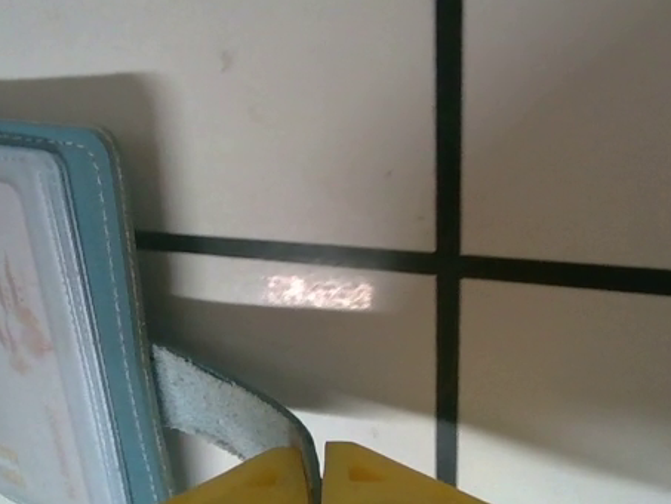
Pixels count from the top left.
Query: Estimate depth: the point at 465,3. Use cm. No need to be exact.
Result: 8
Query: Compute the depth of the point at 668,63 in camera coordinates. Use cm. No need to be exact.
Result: 7
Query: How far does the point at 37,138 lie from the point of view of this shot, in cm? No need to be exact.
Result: 10
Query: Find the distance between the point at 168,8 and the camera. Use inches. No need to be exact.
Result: 4
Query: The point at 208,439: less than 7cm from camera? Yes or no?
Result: no
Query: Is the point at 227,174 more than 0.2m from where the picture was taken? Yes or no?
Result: no
